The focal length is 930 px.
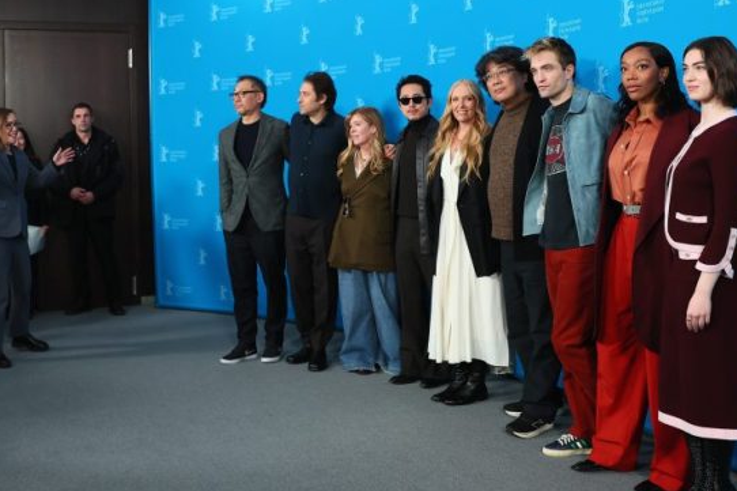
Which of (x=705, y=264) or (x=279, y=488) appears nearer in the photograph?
(x=705, y=264)

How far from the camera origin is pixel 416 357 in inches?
190

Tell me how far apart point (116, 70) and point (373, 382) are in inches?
148

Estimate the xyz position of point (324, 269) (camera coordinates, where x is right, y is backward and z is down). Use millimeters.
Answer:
(-245, -5131, 136)

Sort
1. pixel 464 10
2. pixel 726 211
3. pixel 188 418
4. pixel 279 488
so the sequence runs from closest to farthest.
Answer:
pixel 726 211 → pixel 279 488 → pixel 188 418 → pixel 464 10

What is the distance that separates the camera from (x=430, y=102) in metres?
4.68

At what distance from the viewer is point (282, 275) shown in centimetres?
537

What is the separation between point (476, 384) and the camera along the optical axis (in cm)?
448

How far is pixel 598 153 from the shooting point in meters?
3.42

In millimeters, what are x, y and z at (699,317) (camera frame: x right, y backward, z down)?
(993, -2804, 216)

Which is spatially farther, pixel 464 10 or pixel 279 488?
pixel 464 10

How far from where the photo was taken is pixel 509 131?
4.01 m

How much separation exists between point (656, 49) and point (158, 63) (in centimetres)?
483

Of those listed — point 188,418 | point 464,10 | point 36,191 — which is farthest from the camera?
point 36,191

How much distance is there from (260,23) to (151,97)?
1.18 metres

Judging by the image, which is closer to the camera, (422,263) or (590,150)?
(590,150)

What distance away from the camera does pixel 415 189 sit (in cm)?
460

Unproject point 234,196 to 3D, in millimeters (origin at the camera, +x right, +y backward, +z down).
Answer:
(-769, -5302, -281)

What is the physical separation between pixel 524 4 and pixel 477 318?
162 cm

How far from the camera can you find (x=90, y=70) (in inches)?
282

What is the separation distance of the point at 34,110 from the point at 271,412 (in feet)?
12.9

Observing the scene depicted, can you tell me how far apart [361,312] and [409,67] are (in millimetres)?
1502

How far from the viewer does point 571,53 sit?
3.61 metres
